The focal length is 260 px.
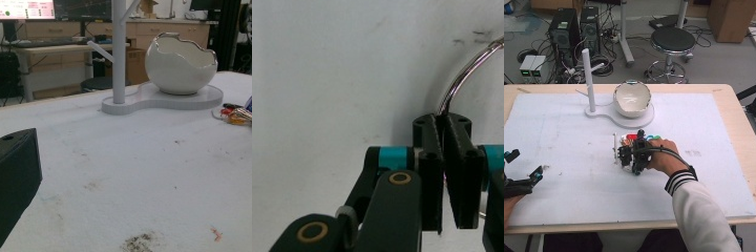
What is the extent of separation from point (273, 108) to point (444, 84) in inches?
2.72

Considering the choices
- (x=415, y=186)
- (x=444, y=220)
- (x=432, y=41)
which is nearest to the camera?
(x=415, y=186)

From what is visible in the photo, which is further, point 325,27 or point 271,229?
point 271,229

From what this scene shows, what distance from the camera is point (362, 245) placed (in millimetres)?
49

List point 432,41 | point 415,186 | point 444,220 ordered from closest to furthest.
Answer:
point 415,186
point 432,41
point 444,220

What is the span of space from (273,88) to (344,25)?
0.123 ft

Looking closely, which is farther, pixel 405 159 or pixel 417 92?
pixel 417 92

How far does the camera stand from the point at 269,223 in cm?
12.7

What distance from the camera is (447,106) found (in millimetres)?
102

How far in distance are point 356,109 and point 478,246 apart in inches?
3.41

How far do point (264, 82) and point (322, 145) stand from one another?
33 mm

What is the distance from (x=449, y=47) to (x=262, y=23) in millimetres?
70

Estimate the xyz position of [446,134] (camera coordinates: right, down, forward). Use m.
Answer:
(0.023, 0.003, 0.086)

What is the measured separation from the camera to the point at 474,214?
7.3 cm

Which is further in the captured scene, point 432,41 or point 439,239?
point 439,239

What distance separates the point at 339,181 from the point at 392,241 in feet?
0.234

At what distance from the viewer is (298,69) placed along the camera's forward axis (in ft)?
0.346

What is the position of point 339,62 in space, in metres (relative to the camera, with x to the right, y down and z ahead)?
(-0.014, -0.025, 0.103)

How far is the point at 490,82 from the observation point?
9.9 cm

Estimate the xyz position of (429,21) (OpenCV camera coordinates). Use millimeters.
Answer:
(19, -39, 96)

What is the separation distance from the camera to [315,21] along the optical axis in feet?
0.328

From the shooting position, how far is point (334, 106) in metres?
0.108

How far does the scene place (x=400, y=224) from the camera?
2.06 inches
